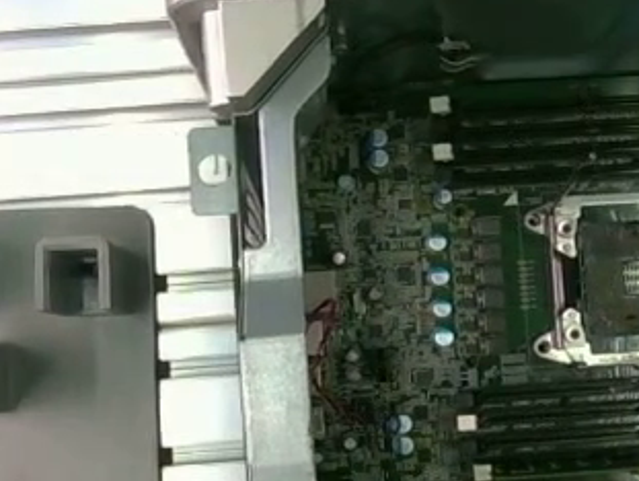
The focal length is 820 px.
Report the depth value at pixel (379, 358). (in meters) 0.352m.
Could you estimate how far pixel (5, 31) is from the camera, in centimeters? 39.4cm.
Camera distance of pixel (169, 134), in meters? 0.387m.
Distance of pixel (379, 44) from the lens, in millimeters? 316mm.
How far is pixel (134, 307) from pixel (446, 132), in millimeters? 159mm.
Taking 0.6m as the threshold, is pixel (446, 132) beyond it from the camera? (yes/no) No.
